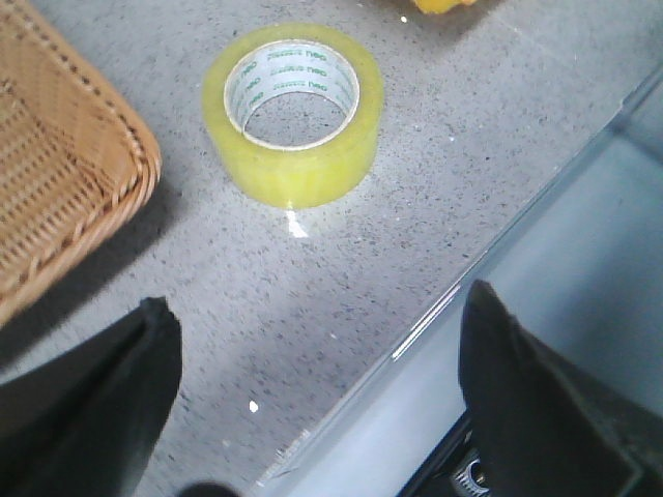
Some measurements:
Of point (620, 460) and point (148, 98), the more remote from the camera is point (148, 98).
Seen from the camera, point (32, 137) lies at a depth of 13.3 inches.
As for point (341, 359) and point (523, 27), the farther away is point (523, 27).
Between point (398, 117) and point (339, 167), the one more in the foreground is point (339, 167).
